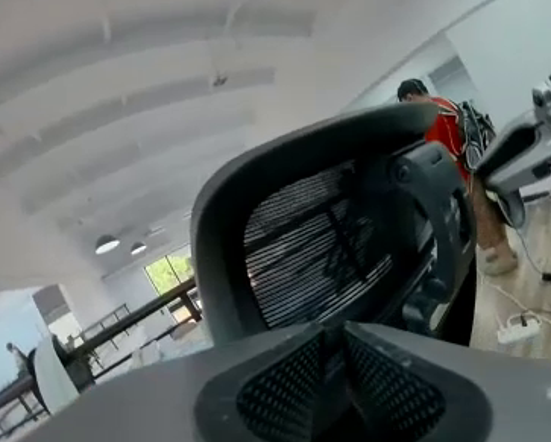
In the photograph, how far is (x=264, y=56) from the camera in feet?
11.209

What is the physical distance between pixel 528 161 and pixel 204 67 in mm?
4102

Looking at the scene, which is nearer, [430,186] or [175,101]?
[430,186]

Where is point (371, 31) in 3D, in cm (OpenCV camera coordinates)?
(109.3, -250.2, 225.7)

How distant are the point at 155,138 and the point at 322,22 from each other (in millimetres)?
3545

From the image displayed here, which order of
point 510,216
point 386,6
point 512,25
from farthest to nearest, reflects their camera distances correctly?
point 386,6 > point 512,25 > point 510,216

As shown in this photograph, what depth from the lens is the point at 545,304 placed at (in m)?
0.658

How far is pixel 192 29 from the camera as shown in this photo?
236.4 cm

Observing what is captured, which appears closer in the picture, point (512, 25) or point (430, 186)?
point (430, 186)

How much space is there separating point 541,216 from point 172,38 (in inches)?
175.27

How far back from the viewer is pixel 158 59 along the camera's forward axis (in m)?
2.753

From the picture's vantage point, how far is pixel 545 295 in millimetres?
695

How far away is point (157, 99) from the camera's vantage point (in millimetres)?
3401

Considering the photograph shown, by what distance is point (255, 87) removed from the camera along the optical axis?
4.138 meters

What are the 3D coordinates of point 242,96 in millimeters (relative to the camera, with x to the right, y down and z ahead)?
(-737, -2389, 4221)

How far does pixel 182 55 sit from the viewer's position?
285.0cm

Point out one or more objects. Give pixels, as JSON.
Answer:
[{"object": "mesh backrest", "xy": [311, 234]}]

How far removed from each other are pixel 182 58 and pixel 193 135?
1.839 metres
